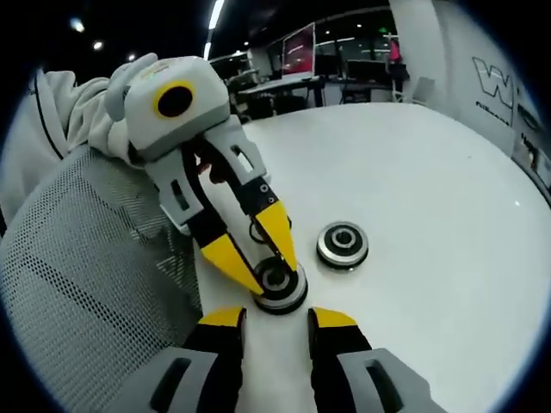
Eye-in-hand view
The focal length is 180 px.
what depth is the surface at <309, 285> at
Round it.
About 5 inches
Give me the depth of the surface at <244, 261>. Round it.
About 4 inches
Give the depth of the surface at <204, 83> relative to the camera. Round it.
About 3 inches
